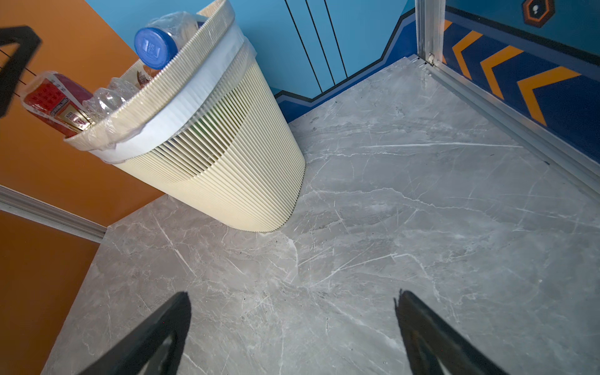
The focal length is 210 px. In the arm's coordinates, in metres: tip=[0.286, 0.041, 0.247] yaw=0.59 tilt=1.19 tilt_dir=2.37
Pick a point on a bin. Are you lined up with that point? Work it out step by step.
Bin: at (201, 137)
Spot straight below the gripper: (379, 338)
Gap right in the image ≈ -0.118 m
Gap up in the image ≈ 0.171 m
Image right, in the arm's axes = (cos(yaw), sin(yaw)) = (cos(0.59), sin(0.59)) = (0.831, 0.556)
Image up, in the arm's axes = (-sin(yaw), cos(yaw)) = (-0.556, 0.831)
Move = gap right × image right + gap up × image up = -0.118 × (0.831, 0.556) + 0.171 × (-0.556, 0.831) = (-0.193, 0.076) m
Goal = tip + move = (0.286, 0.041) + (-0.193, 0.076) = (0.093, 0.117) m
Distance to move = √((-0.193)² + 0.076²) = 0.207 m
Lined up (within 0.02 m)? 0.207 ≥ 0.02, so no
